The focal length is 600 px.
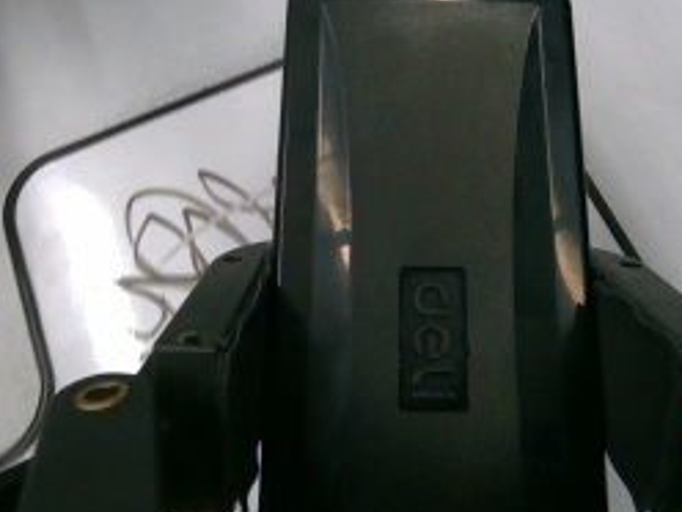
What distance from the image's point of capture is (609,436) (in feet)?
0.247

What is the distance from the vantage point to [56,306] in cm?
17.3

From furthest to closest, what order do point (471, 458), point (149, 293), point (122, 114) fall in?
1. point (122, 114)
2. point (149, 293)
3. point (471, 458)

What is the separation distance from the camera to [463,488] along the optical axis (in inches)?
2.87

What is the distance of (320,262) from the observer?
8.0 centimetres

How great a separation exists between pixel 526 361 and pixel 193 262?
0.386ft

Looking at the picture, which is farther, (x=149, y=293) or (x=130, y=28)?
(x=130, y=28)

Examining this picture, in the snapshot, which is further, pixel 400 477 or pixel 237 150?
pixel 237 150

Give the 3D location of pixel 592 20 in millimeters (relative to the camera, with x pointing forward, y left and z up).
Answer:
(191, -83, 77)

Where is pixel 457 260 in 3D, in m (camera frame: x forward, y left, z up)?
(0.078, -0.015, -0.001)

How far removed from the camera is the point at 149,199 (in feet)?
0.591

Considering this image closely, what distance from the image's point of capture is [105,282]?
0.173 metres

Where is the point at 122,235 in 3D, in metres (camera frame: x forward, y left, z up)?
(0.177, 0.064, 0.006)

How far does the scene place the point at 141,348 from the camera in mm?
166

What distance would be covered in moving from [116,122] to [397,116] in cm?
13.9

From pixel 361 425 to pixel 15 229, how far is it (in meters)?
0.149

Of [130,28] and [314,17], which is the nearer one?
[314,17]

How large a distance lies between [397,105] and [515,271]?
2.8cm

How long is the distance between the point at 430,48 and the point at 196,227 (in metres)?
0.108

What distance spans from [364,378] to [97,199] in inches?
5.29

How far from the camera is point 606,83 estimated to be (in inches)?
7.21

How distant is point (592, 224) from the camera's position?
167mm

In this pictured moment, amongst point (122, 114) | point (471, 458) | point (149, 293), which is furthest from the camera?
point (122, 114)
